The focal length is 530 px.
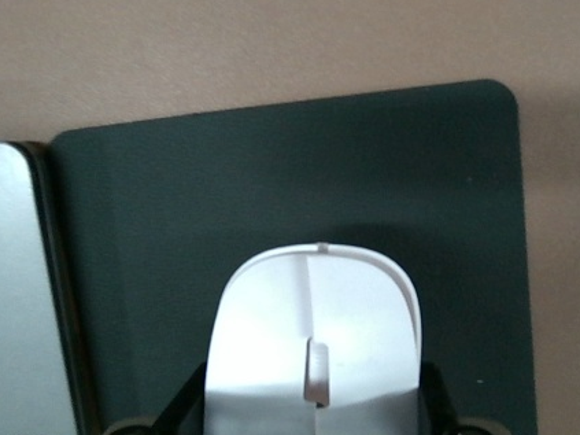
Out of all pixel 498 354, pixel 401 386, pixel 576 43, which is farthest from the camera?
pixel 498 354

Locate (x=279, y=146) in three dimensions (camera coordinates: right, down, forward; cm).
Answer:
(-0.3, -2.4, 18.3)

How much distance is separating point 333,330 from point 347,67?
0.090 m

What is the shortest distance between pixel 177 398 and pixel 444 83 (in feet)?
0.413

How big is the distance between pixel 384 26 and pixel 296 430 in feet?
0.412

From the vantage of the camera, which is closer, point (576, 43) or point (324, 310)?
point (324, 310)

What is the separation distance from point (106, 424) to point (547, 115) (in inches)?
7.71

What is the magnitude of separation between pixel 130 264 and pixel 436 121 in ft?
0.389

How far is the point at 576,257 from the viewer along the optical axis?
17.7 cm

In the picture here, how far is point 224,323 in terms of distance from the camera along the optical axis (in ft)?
0.452

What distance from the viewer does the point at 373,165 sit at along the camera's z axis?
0.180m

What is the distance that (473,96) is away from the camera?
0.563 ft

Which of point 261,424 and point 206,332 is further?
point 206,332

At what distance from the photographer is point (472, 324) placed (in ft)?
0.607

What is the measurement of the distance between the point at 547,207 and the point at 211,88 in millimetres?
123

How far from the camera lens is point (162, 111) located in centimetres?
18.7

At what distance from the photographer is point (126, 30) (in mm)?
183

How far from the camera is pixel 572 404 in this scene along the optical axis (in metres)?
0.186

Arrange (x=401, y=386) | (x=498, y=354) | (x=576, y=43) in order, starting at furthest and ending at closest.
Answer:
(x=498, y=354) > (x=576, y=43) > (x=401, y=386)

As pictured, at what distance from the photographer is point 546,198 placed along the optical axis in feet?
0.573

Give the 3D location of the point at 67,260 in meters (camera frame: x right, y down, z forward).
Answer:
(-0.079, 0.015, 0.199)

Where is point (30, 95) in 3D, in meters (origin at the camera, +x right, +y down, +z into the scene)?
(-0.088, -0.042, 0.191)
